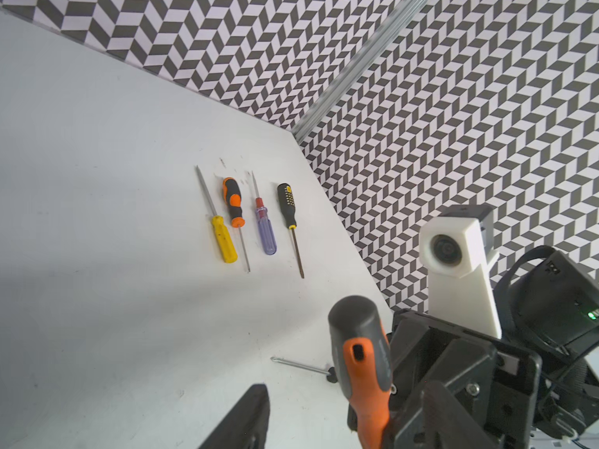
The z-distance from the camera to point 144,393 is 0.243 m.
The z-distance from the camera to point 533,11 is 0.514 m.
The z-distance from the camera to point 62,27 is 0.420 m.
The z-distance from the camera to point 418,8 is 0.643 m.
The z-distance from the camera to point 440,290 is 0.170 m.
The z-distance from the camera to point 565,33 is 0.484 m.
